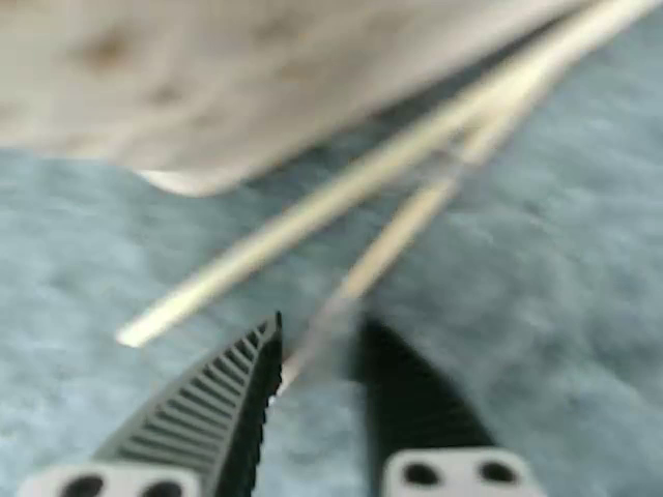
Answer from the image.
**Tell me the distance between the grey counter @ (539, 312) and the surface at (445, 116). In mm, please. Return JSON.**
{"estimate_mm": 50}

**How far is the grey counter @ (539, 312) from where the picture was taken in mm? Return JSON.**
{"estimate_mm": 110}

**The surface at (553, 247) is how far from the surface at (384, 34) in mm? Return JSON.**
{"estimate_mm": 59}

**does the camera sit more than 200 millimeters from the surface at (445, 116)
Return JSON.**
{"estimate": false}

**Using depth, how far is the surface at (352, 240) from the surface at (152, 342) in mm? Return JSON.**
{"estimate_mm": 59}

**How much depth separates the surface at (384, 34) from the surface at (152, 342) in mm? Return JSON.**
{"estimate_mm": 28}

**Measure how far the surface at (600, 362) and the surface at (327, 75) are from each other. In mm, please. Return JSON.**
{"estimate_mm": 92}

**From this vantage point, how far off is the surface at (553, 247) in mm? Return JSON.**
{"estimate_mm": 106}

